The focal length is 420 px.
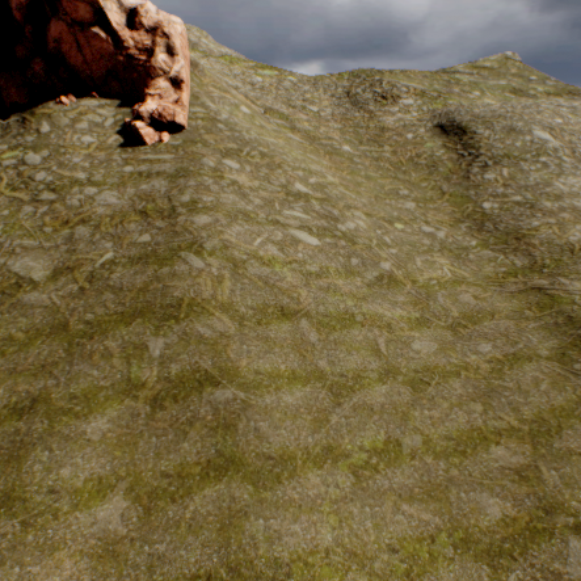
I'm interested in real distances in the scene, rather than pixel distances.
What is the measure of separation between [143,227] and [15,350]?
7.23 m

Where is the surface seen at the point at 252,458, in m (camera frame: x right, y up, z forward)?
(-1.12, -5.09, 12.35)

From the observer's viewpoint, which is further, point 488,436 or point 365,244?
point 365,244

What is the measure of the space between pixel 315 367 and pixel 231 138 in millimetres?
16925

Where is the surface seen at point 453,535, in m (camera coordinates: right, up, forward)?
(4.57, -6.88, 10.76)

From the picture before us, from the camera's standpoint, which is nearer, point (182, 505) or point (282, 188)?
point (182, 505)

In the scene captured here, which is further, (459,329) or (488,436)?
(459,329)

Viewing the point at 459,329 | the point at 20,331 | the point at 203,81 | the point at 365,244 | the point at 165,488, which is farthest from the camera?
the point at 203,81

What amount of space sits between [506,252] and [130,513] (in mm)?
21498

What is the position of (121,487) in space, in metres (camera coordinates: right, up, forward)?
(-4.79, -5.65, 11.92)

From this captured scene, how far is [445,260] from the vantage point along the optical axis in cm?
2243

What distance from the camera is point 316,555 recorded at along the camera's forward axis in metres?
10.2

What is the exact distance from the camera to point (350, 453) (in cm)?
1271

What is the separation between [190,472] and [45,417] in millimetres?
5078

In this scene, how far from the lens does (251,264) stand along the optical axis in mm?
18685

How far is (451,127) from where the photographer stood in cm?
3628

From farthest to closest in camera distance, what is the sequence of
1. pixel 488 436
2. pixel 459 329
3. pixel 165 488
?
pixel 459 329 → pixel 488 436 → pixel 165 488

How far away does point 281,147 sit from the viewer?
28.2m

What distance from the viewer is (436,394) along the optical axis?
1472cm

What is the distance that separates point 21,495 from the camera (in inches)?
461

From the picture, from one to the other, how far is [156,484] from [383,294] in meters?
12.4

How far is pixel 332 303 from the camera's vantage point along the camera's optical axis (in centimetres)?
1810

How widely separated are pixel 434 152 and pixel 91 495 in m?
32.1
